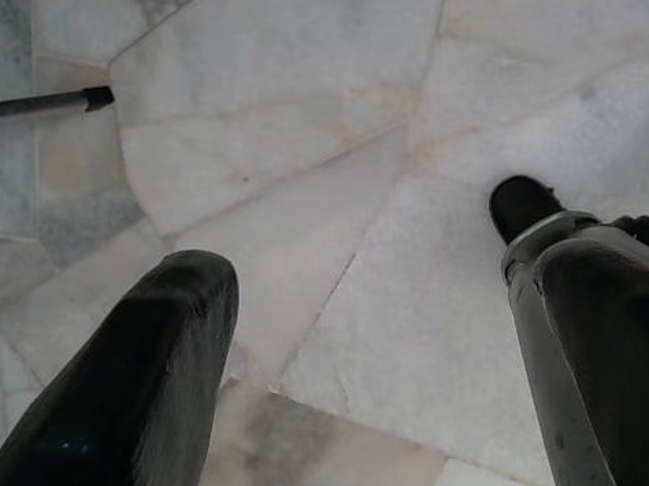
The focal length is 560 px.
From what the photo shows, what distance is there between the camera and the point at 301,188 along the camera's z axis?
648 mm

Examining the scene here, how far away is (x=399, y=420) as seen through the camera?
65.8cm

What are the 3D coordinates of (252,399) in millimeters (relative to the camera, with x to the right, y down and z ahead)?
(-90, 198, 711)

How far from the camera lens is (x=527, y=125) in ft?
1.873

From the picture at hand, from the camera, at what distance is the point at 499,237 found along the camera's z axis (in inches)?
23.41

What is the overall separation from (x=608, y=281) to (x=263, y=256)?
0.606 meters

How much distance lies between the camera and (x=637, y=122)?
54.5cm

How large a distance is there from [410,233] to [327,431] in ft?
0.881

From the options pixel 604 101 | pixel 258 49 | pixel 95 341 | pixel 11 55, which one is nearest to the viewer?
pixel 95 341

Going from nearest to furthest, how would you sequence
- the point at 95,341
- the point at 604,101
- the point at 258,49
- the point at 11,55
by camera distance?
the point at 95,341
the point at 604,101
the point at 258,49
the point at 11,55

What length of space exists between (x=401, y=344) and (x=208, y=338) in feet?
1.895

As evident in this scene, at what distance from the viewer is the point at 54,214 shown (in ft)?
2.473

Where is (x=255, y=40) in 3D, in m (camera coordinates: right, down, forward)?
(-0.078, -0.230, 0.634)

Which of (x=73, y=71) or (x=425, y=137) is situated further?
(x=73, y=71)

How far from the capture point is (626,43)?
1.761ft

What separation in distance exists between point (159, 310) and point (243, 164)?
604 millimetres

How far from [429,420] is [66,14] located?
2.167 ft

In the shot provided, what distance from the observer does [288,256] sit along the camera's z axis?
666 mm

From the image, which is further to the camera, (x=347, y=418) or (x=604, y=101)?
(x=347, y=418)

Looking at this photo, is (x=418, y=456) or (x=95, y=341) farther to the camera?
(x=418, y=456)

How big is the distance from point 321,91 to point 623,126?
32.2 centimetres

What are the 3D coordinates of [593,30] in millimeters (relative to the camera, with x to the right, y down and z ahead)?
(271, -214, 542)

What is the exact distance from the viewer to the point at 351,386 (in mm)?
669
